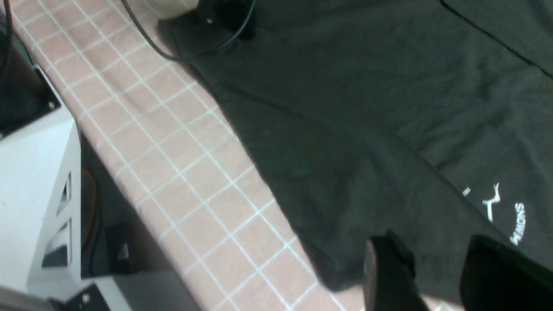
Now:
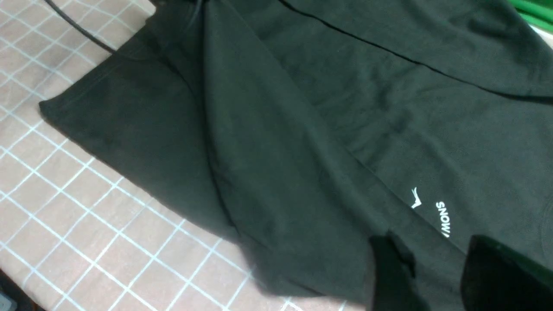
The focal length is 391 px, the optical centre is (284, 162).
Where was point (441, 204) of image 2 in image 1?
[521, 205]
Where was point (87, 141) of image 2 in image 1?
[193, 65]
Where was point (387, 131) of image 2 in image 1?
[482, 122]
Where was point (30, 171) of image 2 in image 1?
[138, 79]
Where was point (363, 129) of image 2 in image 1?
[457, 114]
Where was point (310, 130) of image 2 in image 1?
[403, 103]
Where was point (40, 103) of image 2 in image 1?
[158, 20]
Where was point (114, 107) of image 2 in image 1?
[222, 39]
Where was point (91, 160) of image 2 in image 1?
[193, 82]
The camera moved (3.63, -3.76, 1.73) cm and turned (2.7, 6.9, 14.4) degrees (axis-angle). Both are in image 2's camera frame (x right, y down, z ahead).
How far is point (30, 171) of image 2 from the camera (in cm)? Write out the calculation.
Match in image 1: (138, 79)
Lens distortion: small
Corrected for the turn = (138, 79) rotated by (-2.7, -6.9, -14.4) degrees = (68, 141)
Disparity in x = 68 − 30 = 38 px
Pixels from centre = 68 − 284 = -216 px
Depth = (focal length × move right − pixels from centre × move ahead) ÷ disparity = (391 × 3.63 − (-216) × 1.73) ÷ 38 = (1419.33 − (-373.68)) ÷ 38 = 1793.01 ÷ 38 = 47.2 cm
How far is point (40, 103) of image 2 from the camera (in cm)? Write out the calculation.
Match in image 1: (158, 20)
Lens distortion: small
Corrected for the turn = (158, 20) rotated by (-2.7, -6.9, -14.4) degrees = (75, 76)
Disparity in x = 75 − 40 = 35 px
Pixels from centre = 75 − 284 = -209 px
Depth = (focal length × move right − pixels from centre × move ahead) ÷ disparity = (391 × 3.63 − (-209) × 1.73) ÷ 35 = (1419.33 − (-361.57)) ÷ 35 = 1780.9 ÷ 35 = 50.9 cm
